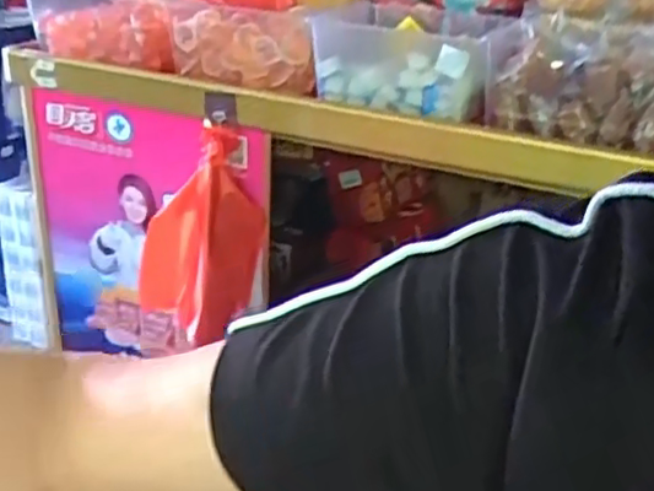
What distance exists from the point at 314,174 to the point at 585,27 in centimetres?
91.4

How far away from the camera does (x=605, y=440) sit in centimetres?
19.6

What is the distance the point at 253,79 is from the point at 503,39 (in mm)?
466

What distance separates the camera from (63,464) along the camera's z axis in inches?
11.33

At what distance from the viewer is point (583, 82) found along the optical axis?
127.8 cm

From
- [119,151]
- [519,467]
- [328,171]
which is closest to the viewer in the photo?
[519,467]

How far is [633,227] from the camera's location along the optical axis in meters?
0.20

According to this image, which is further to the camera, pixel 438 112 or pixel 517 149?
pixel 438 112

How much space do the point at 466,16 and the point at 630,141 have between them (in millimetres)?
511

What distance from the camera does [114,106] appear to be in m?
1.51

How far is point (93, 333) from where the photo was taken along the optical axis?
1.80 m

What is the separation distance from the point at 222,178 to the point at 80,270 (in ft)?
1.99

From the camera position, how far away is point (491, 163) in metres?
1.23

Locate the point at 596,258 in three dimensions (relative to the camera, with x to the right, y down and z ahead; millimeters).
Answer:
(70, 3, 201)

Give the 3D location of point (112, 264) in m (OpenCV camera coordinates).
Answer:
(-0.486, 0.043, 1.749)

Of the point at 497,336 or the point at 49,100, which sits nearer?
the point at 497,336

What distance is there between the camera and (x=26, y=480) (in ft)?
0.92

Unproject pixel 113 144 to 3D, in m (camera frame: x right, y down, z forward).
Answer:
(-0.435, -0.206, 1.575)

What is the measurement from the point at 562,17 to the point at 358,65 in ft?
1.31

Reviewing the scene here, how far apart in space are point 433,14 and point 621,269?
5.104ft

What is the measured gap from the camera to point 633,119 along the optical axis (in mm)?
1217

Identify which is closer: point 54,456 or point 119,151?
point 54,456

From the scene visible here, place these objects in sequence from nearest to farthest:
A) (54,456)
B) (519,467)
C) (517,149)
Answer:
(519,467), (54,456), (517,149)
